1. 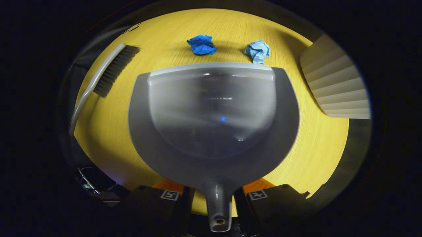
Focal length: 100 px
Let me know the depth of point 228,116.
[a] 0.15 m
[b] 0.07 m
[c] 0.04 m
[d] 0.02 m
[a] 0.15 m
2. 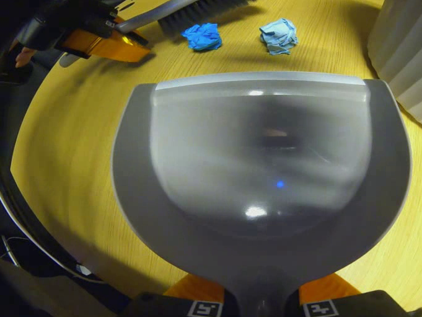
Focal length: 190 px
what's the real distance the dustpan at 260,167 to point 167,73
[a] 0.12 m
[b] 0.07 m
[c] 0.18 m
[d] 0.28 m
[c] 0.18 m
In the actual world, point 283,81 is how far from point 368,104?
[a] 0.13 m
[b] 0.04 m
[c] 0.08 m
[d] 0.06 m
[c] 0.08 m
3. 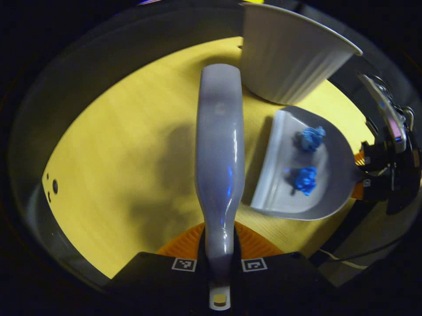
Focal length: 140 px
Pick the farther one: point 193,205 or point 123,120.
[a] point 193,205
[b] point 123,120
[b] point 123,120
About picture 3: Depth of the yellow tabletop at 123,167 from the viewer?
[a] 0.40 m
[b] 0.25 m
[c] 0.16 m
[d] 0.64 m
[b] 0.25 m
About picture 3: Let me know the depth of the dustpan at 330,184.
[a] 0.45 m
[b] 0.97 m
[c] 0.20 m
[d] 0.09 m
[c] 0.20 m
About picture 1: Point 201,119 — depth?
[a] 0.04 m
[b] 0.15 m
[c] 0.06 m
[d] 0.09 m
[b] 0.15 m
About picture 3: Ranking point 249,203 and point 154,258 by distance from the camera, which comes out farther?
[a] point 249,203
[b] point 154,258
[a] point 249,203
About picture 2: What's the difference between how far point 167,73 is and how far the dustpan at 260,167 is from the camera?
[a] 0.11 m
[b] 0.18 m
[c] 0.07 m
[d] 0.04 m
[c] 0.07 m
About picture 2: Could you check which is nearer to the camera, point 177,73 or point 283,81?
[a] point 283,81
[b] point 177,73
[a] point 283,81
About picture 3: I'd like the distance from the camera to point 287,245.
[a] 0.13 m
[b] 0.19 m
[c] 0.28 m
[b] 0.19 m
